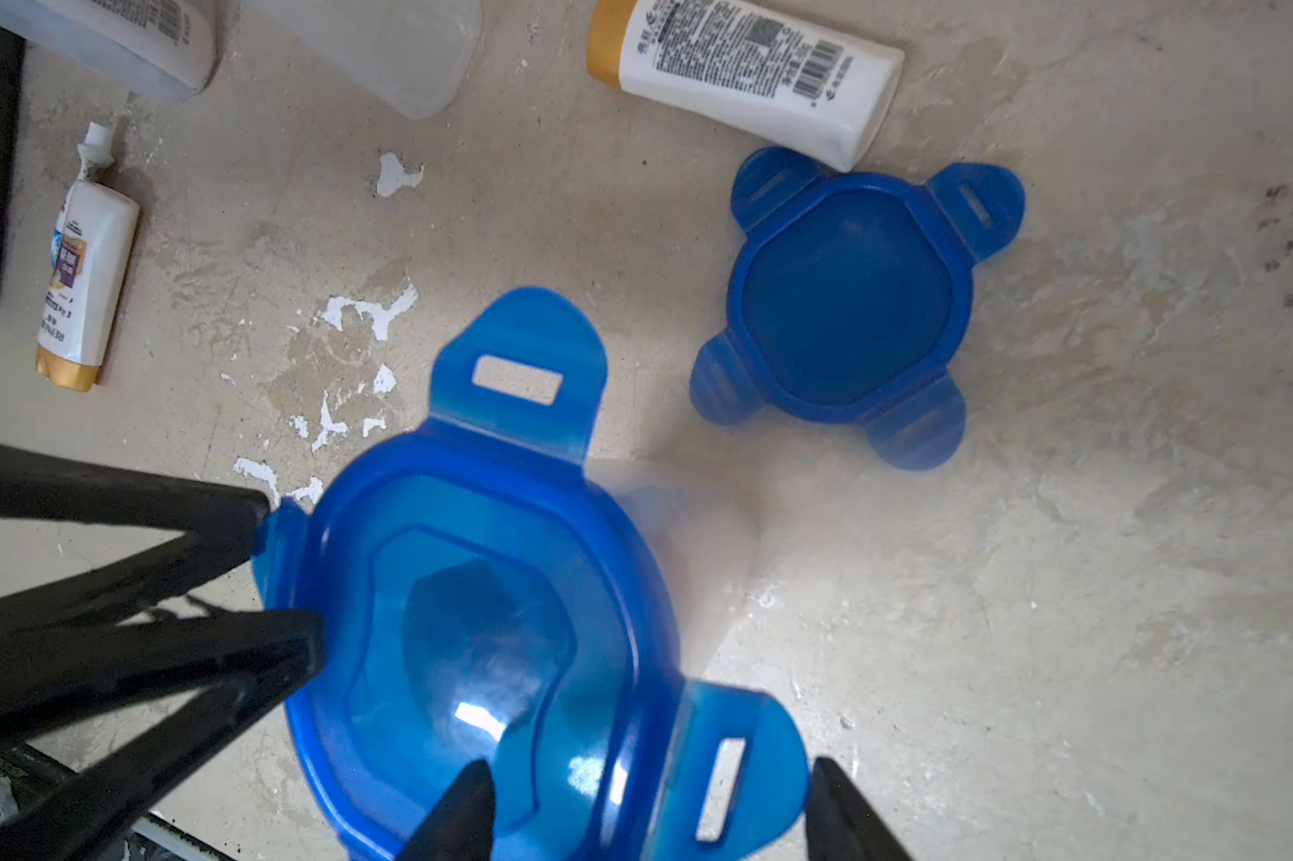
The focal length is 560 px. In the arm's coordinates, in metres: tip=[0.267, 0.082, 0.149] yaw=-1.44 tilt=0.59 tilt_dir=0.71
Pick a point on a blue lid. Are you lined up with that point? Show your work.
Blue lid: pixel (835, 344)
Where the gripper would land: (649, 792)
Error right in the picture: about 0.027 m
Error up in the picture: about 0.098 m
Picture right, in the arm's axes = (cos(yaw), sin(yaw)) = (cos(-1.44), sin(-1.44)) = (0.130, -0.991)
Picture up, in the arm's axes = (-sin(yaw), cos(yaw)) = (0.991, 0.130)
Move = error right * picture right + error up * picture up = 0.027 * (0.130, -0.991) + 0.098 * (0.991, 0.130) = (0.101, -0.014) m
New position = tip + move = (0.267, 0.082) + (0.101, -0.014) = (0.368, 0.068) m
Distance to move = sqrt(0.101^2 + (-0.014)^2) = 0.102 m
Lined up (within 0.02 m)? 0.102 >= 0.02, so no
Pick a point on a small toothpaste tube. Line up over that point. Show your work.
Small toothpaste tube: pixel (785, 78)
Where the gripper would land: (649, 792)
Error right in the picture: about 0.011 m
Error up in the picture: about 0.181 m
Picture right, in the arm's axes = (cos(yaw), sin(yaw)) = (cos(-1.44), sin(-1.44)) = (0.130, -0.991)
Picture up, in the arm's axes = (-sin(yaw), cos(yaw)) = (0.991, 0.130)
Move = error right * picture right + error up * picture up = 0.011 * (0.130, -0.991) + 0.181 * (0.991, 0.130) = (0.181, 0.013) m
New position = tip + move = (0.267, 0.082) + (0.181, 0.013) = (0.448, 0.095) m
Distance to move = sqrt(0.181^2 + 0.013^2) = 0.181 m
Already lined up (within 0.02 m)? 0.181 >= 0.02, so no
